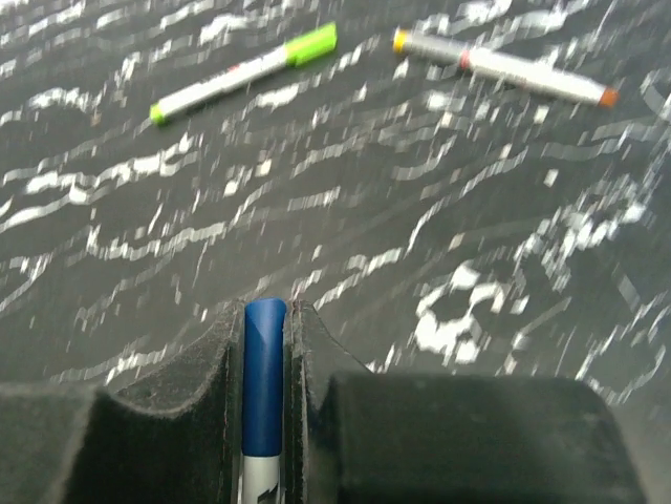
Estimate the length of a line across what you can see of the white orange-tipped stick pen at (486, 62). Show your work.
True size: about 13.6 cm
Edges: (394, 37), (616, 98)
Size in pixels = sqrt((616 - 394)^2 + (98 - 37)^2) = 230 px
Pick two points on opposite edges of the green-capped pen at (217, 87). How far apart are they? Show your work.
True size: about 14.0 cm
Edges: (150, 117), (336, 34)
Size in pixels = sqrt((336 - 150)^2 + (117 - 34)^2) = 204 px
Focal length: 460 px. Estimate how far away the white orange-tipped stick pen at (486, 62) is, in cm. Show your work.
Depth = focal length * true size / size in pixels = 460 * 13.6 / 230 = 27.2 cm
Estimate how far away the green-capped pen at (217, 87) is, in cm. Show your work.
Depth = focal length * true size / size in pixels = 460 * 14.0 / 204 = 31.6 cm
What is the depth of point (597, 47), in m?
0.27
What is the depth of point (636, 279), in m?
0.18
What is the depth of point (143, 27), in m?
0.40
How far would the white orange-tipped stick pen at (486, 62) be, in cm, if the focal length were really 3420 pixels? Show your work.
Depth = focal length * true size / size in pixels = 3420 * 13.6 / 230 = 202.2 cm
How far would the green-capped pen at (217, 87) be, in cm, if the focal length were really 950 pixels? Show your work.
Depth = focal length * true size / size in pixels = 950 * 14.0 / 204 = 65.2 cm
